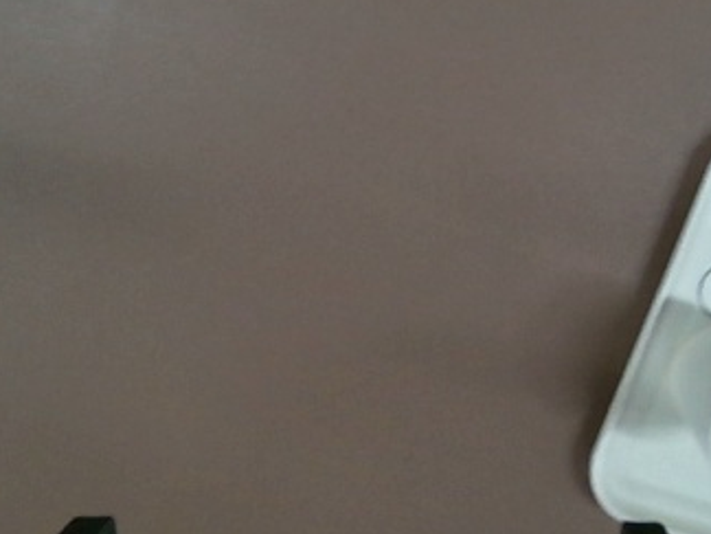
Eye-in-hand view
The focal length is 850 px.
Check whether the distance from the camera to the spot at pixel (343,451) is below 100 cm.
yes
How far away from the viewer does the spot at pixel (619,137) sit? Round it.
41 cm
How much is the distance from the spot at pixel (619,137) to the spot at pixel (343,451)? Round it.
22 cm
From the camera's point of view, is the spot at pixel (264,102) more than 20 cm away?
yes
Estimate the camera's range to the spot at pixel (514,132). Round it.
42 cm
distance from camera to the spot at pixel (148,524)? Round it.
46 cm
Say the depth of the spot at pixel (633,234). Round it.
42 cm
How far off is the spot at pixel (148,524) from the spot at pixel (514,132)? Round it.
28 cm
